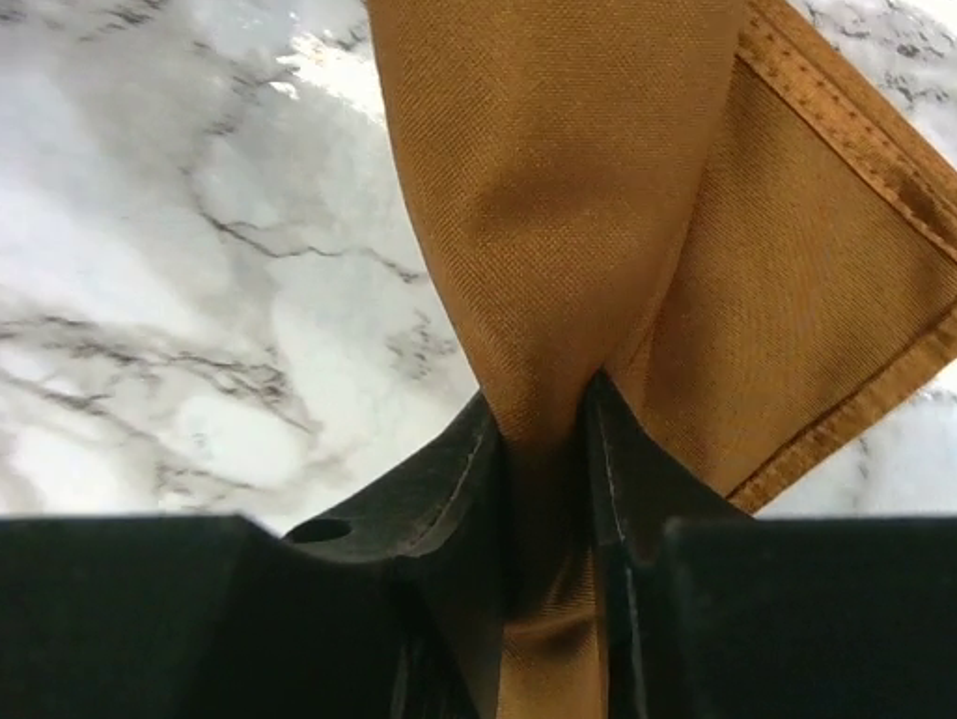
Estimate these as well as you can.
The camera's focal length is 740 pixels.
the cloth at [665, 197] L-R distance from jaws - Right: 1.9 centimetres
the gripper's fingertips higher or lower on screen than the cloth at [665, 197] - Lower
